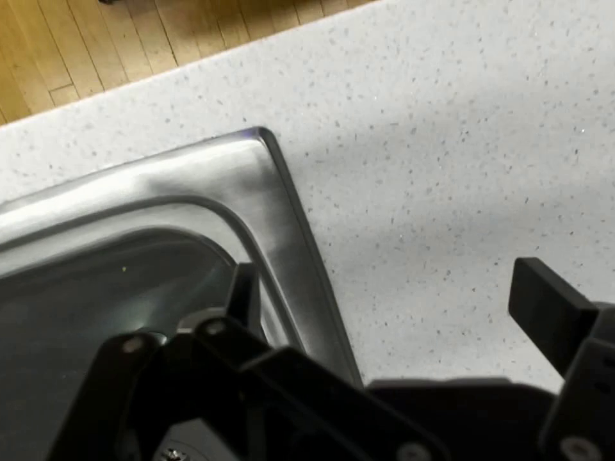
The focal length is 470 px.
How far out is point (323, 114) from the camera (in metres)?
0.26

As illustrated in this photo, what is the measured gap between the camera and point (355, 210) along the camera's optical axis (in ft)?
0.93

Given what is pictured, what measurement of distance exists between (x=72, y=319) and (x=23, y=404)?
0.07 meters

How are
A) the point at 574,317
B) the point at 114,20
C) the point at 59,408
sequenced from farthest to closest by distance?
the point at 114,20, the point at 59,408, the point at 574,317

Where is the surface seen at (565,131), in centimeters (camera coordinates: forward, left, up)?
(28.1, -15.3, 5.9)

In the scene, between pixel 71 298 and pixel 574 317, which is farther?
pixel 71 298

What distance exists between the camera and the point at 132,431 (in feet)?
0.28

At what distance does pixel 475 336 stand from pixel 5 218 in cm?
29.8

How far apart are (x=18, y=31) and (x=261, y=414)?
1236mm

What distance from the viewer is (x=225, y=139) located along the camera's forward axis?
26.1 cm

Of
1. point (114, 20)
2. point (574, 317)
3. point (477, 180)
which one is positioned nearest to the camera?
point (574, 317)

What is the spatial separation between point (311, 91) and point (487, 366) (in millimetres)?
218

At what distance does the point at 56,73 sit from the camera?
106.4 centimetres

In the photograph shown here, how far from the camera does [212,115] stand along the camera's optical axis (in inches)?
10.16

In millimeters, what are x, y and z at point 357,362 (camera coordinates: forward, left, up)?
(312, -33, -87)

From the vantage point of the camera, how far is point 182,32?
106.0 centimetres

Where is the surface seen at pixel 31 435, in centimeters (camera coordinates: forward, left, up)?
(31.5, 18.7, -13.9)

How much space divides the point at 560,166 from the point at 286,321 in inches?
7.59

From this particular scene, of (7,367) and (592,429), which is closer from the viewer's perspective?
(592,429)

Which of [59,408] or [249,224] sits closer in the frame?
[249,224]

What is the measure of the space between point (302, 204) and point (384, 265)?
0.215 feet

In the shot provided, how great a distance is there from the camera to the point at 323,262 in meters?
0.29

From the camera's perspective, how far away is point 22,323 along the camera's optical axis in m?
0.29
